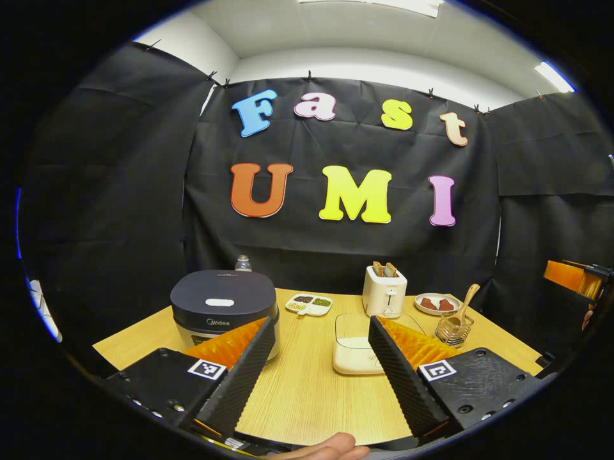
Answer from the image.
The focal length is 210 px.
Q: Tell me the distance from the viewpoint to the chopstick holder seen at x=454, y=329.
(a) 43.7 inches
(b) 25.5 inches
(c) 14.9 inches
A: (c) 14.9 inches
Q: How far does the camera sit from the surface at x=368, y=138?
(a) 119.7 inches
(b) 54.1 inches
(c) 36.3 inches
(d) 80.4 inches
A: (c) 36.3 inches
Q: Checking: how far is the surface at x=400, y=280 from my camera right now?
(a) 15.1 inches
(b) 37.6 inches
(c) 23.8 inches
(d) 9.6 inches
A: (c) 23.8 inches
